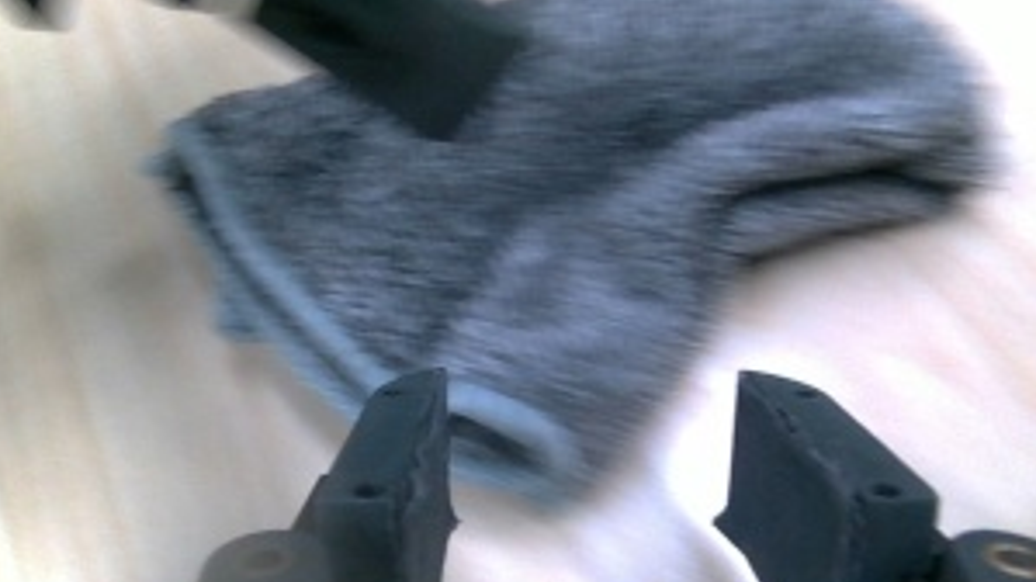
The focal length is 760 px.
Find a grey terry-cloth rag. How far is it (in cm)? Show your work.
Pixel: (569, 185)
Edges: (278, 343), (968, 79)
Size in the image = sqrt((968 - 278)^2 + (343 - 79)^2) = 739 px
True size ≈ 14.2 cm
Depth = focal length * true size / size in the image = 760 * 14.2 / 739 = 14.6 cm
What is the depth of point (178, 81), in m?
0.22
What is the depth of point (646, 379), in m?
0.14
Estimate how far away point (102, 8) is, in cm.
24.8
